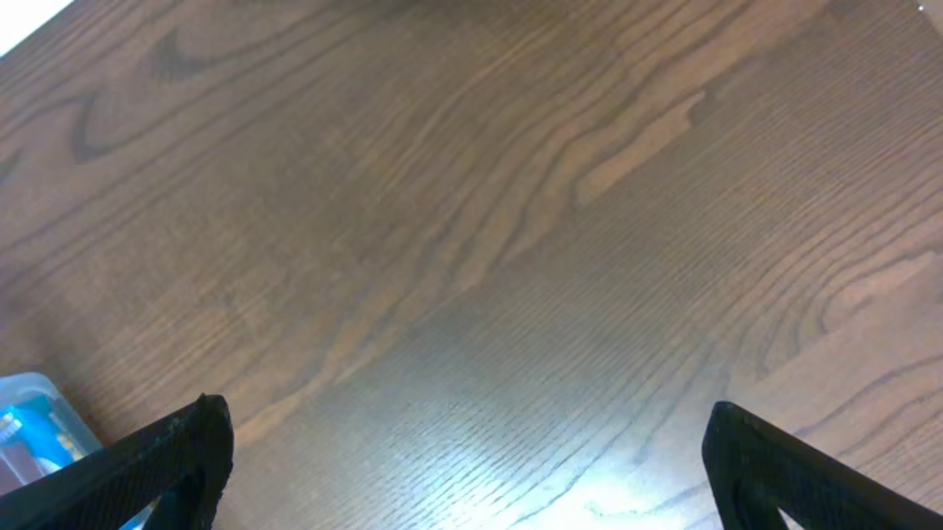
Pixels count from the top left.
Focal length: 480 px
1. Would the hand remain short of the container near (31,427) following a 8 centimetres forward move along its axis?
Yes.
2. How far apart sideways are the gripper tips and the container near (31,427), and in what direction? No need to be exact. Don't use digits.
Thirty-one centimetres left.
